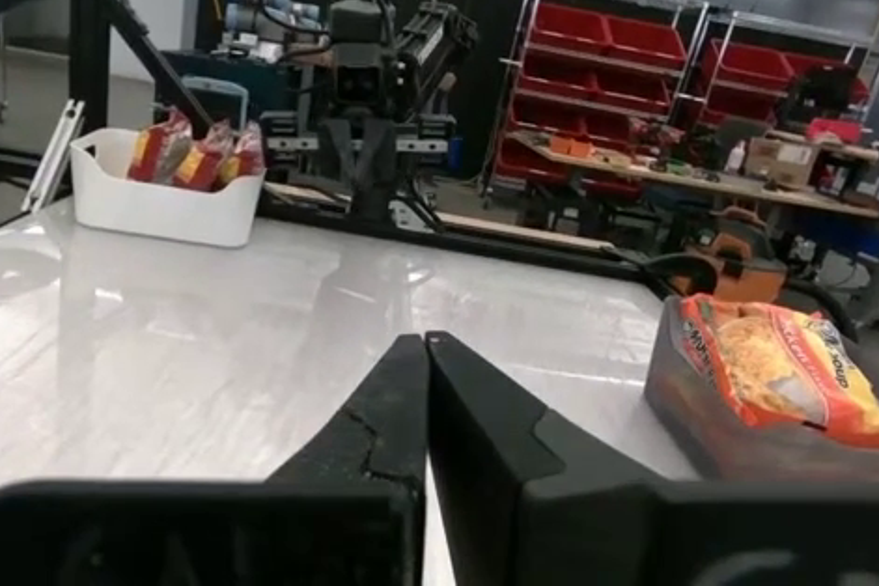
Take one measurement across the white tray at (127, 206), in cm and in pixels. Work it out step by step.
True span ≈ 18.1 cm
Edge pixels: (73, 173), (256, 201)
Apparent span = √((256 - 73)² + (201 - 173)²) = 185 px
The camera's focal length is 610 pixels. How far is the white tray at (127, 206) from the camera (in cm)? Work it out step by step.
Depth = focal length · true span / apparent span = 610 · 18.1 / 185 = 59.7 cm
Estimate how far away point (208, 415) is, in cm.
36.8
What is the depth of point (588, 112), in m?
4.14
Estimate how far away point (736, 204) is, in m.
3.04
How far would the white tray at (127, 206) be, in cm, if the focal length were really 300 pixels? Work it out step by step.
Depth = focal length · true span / apparent span = 300 · 18.1 / 185 = 29.4 cm
